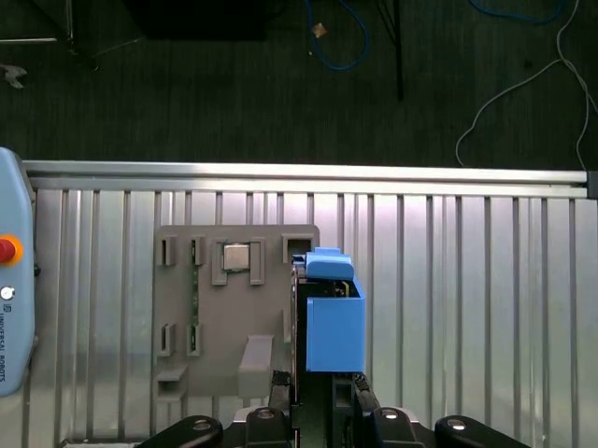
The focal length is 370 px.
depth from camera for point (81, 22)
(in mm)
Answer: 1306 mm, roughly.
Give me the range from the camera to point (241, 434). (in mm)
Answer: I'd estimate 105 mm.
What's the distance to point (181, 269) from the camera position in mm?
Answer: I'd estimate 467 mm.
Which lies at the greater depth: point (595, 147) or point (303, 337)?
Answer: I think point (595, 147).
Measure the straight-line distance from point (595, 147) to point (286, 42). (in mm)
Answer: Around 1209 mm, point to point.
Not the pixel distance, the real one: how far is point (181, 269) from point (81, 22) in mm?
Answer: About 1311 mm, straight-line.
